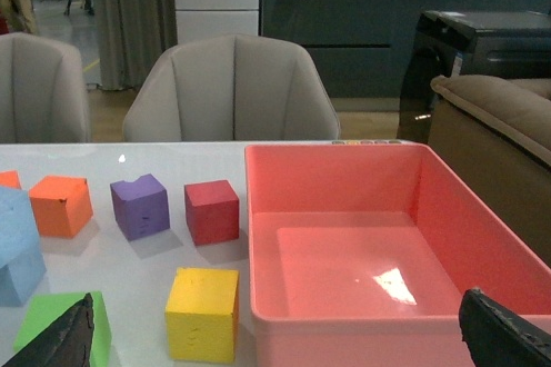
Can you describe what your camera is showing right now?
Several colored blocks sit on a white table beside a pink bin, with grey chairs and a brown couch-like seat around it and dark gripper tips at the lower edges.
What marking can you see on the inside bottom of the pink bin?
There is a bright white patch of reflected light on it.
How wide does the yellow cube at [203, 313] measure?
2.4 inches.
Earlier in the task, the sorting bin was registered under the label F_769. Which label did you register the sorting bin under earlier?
The sorting bin was registered under the label F_769.
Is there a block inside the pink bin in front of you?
No, no block can be seen inside the pink bin.
